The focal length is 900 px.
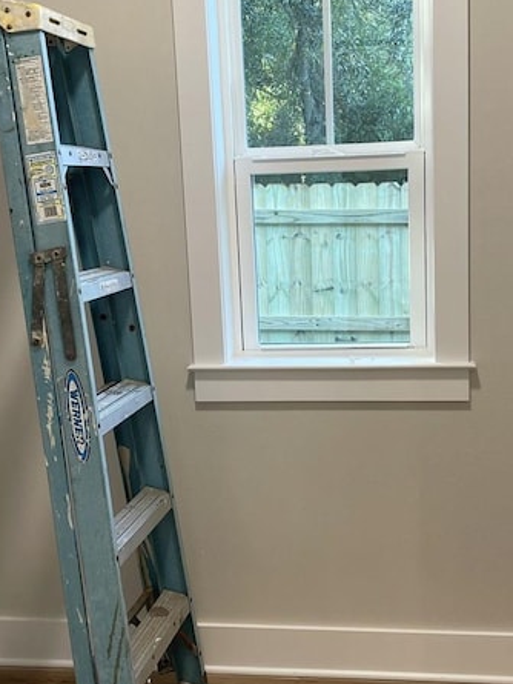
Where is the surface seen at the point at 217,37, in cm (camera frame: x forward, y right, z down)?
(238, -10, -80)

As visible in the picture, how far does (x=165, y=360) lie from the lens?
2.51m

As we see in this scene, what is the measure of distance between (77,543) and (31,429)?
0.66 metres

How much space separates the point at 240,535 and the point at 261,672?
0.41m

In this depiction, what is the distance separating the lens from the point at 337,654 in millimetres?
2535

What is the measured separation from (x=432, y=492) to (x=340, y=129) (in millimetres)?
1022

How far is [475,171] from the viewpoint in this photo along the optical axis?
7.45 ft

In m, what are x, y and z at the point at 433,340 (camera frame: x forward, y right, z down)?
(2.41, 0.48, 0.00)

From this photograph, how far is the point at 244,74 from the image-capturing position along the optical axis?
2492 mm

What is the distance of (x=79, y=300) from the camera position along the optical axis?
197cm

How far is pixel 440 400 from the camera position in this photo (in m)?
2.38

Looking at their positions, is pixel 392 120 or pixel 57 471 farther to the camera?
pixel 392 120

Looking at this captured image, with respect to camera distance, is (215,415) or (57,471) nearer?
(57,471)

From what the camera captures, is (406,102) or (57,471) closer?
(57,471)

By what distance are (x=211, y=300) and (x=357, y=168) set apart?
1.75 feet

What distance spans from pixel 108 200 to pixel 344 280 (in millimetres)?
682

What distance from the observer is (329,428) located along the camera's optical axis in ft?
8.06

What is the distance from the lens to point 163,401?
2.53 metres

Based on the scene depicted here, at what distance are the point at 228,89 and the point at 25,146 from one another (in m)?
0.70

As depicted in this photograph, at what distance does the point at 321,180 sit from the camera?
247 cm

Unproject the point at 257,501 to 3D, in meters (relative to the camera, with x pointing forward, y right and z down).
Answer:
(2.53, 0.00, 0.45)
